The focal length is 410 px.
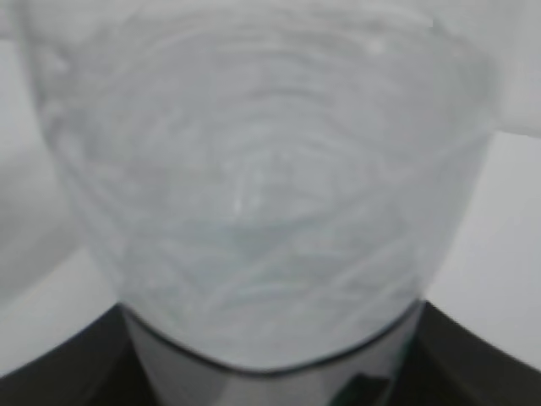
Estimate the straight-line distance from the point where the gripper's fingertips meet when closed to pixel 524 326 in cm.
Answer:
19.6

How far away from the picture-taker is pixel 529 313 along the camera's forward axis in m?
0.247

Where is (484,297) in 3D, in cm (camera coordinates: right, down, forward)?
(13.1, 6.7, 25.8)

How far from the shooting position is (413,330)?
8.2cm

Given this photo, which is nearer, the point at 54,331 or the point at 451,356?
the point at 451,356

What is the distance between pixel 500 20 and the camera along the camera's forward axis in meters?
0.346

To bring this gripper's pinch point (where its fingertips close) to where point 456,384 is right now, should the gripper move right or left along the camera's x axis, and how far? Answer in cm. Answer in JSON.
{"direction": "right", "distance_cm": 2.9}

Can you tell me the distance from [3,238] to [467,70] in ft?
1.331

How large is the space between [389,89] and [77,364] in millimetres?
327

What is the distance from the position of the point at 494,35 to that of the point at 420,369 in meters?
0.361

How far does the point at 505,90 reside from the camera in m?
0.380

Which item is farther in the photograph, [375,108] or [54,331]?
[375,108]

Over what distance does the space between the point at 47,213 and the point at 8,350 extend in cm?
12.7

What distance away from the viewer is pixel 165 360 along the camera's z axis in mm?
98

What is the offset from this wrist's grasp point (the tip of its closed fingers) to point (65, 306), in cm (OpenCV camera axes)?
(-13.1, 5.1, 14.7)

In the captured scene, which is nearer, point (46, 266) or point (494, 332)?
point (494, 332)

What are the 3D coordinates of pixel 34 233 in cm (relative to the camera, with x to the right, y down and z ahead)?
(-18.6, 3.5, 32.7)

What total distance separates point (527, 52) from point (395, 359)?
1.181ft

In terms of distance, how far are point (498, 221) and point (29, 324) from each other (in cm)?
32.7

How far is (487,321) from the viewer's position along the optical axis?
0.244 m

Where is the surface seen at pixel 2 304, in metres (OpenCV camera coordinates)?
(-0.177, 0.077, 0.273)

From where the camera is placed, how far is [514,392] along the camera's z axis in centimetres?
6.0

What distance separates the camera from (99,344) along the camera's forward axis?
7.6cm

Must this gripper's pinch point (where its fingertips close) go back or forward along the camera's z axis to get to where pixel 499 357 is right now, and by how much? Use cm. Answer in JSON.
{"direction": "back", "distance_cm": 4.9}

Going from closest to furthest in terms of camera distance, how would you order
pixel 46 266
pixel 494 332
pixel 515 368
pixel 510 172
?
1. pixel 515 368
2. pixel 494 332
3. pixel 46 266
4. pixel 510 172

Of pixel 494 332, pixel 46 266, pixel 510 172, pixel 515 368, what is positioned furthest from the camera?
pixel 510 172

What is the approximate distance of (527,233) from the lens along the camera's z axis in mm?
298
